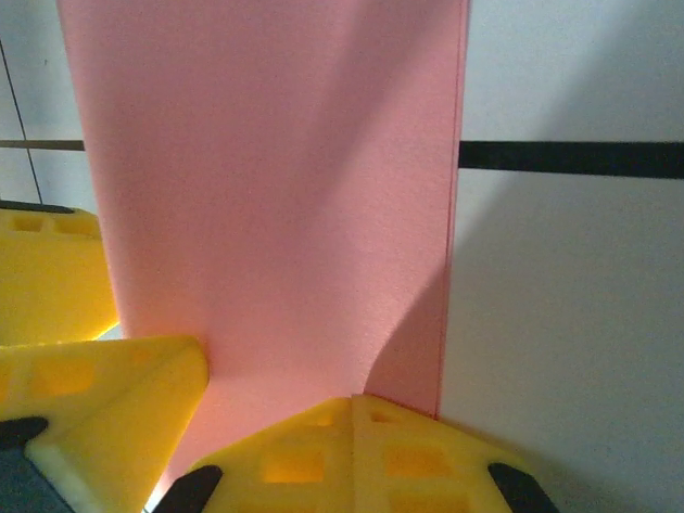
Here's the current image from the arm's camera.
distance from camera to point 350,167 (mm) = 75
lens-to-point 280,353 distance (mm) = 99
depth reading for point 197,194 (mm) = 102
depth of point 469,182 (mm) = 63
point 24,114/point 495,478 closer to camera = point 495,478
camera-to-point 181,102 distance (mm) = 96
